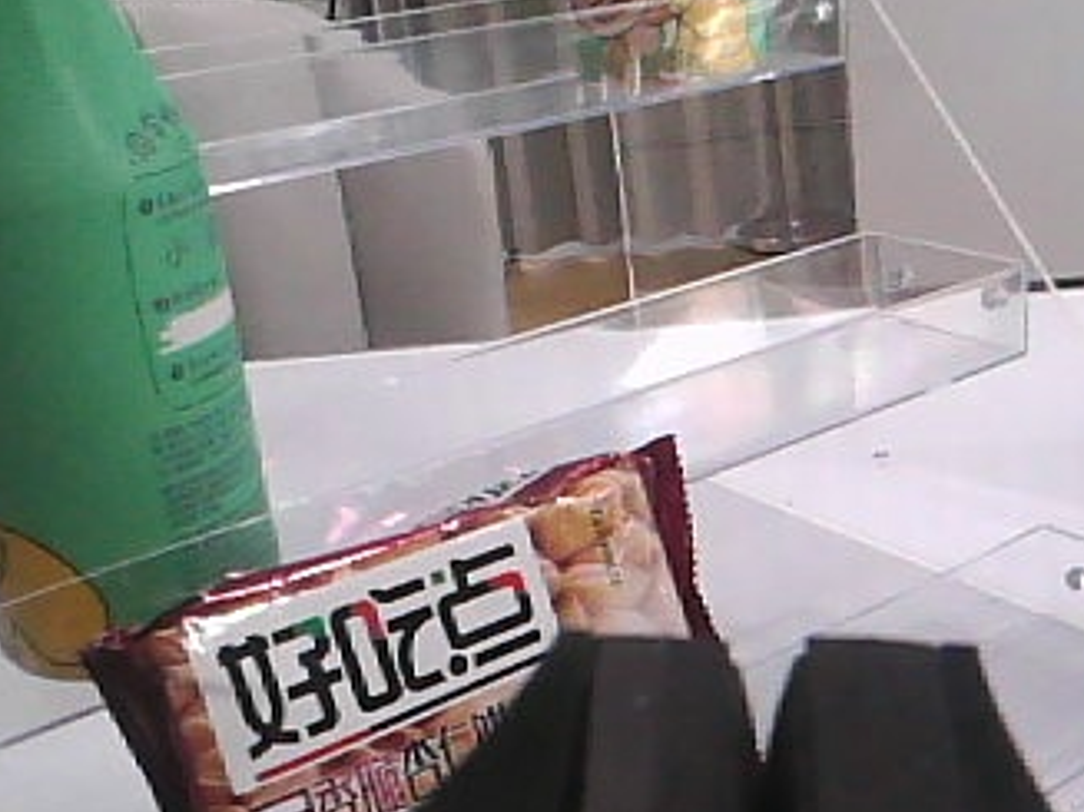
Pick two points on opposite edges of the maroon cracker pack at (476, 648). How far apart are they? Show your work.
Real size: about 13.3 cm
Edges: (156, 799), (690, 549)
Size in pixels = sqrt((690 - 156)^2 + (799 - 549)^2) = 590 px
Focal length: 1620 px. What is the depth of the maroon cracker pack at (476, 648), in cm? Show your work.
Depth = focal length * real size / size in pixels = 1620 * 13.3 / 590 = 36.5 cm
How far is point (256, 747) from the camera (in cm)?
33.6
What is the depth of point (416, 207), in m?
1.642
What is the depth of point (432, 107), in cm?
47.2
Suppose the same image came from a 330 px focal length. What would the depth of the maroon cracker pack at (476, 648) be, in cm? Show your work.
Depth = focal length * real size / size in pixels = 330 * 13.3 / 590 = 7.4 cm
